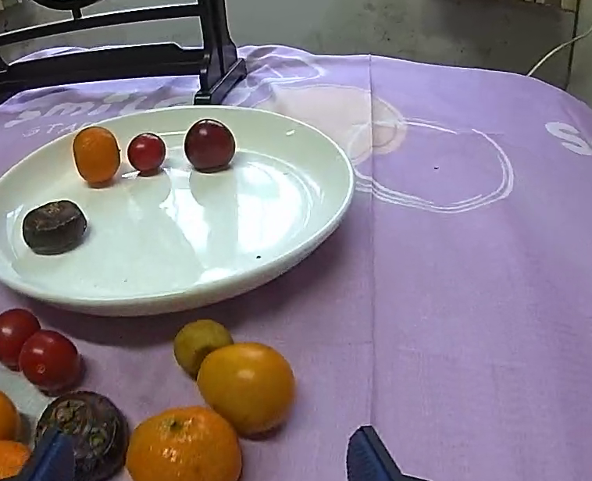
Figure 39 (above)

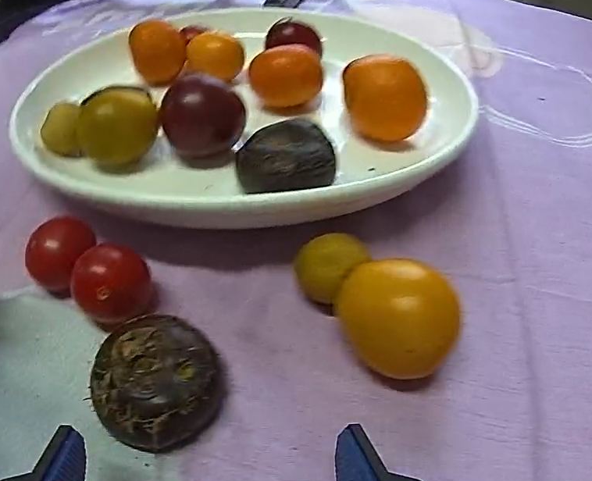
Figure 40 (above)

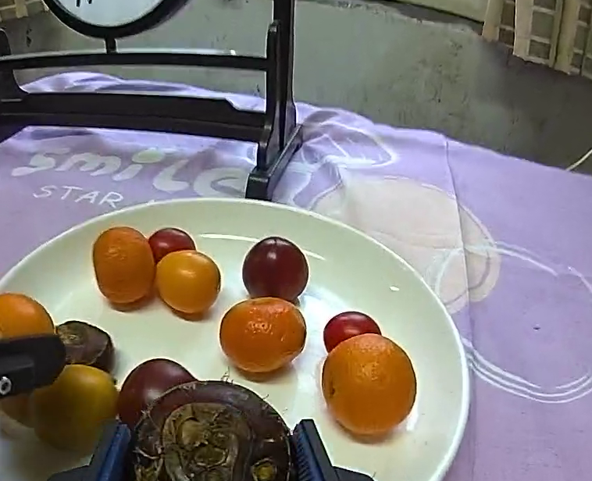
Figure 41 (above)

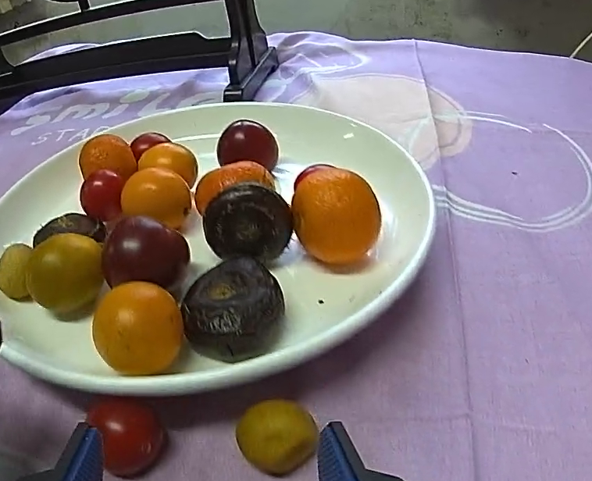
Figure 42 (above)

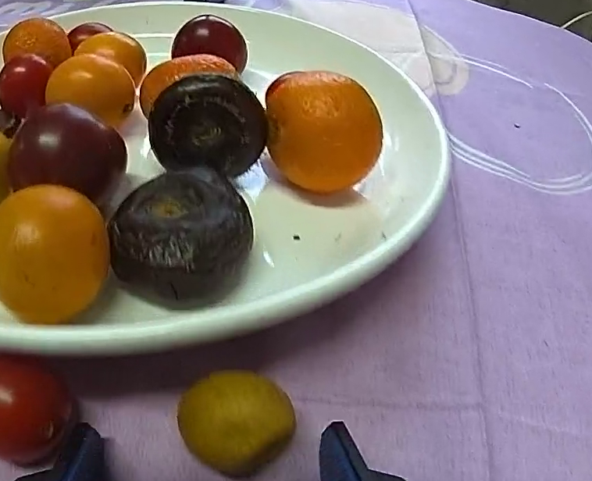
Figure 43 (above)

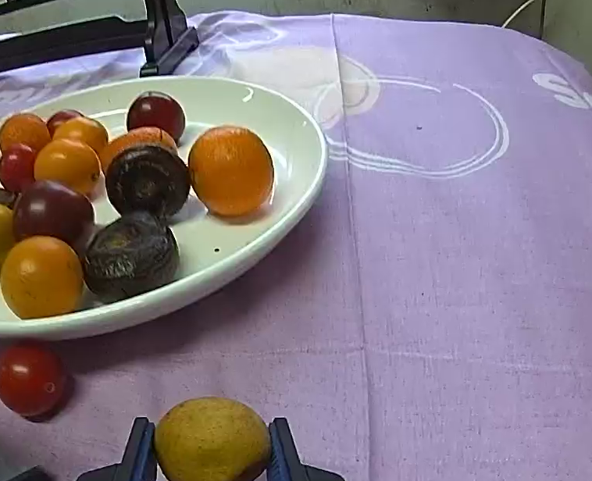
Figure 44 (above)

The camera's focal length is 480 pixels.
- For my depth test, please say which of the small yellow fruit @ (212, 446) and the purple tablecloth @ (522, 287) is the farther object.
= purple tablecloth
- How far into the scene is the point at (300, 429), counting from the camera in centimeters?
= 16.1
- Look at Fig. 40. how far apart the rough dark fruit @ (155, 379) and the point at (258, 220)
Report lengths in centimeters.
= 6.9
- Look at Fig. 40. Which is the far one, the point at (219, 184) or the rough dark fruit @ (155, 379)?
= point at (219, 184)
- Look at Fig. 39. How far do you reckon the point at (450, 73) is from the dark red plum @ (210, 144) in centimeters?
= 35.3
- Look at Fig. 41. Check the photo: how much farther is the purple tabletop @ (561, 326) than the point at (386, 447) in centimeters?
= 8.4
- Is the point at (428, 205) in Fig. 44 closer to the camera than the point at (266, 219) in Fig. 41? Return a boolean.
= True
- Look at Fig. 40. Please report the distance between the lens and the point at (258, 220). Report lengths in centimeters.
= 17.1
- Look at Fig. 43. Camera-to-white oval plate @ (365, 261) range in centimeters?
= 12.0
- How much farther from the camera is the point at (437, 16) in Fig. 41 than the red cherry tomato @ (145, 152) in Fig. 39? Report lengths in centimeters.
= 54.1
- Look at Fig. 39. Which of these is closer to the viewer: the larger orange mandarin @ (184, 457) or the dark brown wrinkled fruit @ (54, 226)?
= larger orange mandarin
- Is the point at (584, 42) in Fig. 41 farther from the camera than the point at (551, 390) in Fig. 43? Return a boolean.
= True
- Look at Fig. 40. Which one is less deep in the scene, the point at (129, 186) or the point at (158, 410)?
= point at (158, 410)
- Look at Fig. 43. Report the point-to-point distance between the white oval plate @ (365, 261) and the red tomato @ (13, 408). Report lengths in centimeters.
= 9.3
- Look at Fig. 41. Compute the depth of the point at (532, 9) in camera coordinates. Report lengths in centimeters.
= 65.0
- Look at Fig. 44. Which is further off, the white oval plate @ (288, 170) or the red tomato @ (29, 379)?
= white oval plate
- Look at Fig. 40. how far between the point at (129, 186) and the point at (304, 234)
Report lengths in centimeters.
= 8.5
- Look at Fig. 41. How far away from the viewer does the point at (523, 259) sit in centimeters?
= 34.8
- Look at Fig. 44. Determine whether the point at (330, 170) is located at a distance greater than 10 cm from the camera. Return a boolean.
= True
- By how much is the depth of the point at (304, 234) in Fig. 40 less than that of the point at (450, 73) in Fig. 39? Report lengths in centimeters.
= 34.9
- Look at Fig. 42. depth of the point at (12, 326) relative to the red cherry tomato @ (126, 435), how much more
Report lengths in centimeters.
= 4.9
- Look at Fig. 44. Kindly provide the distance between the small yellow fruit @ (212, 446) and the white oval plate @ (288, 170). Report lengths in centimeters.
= 19.0
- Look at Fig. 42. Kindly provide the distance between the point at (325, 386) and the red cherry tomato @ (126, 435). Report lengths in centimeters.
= 8.1
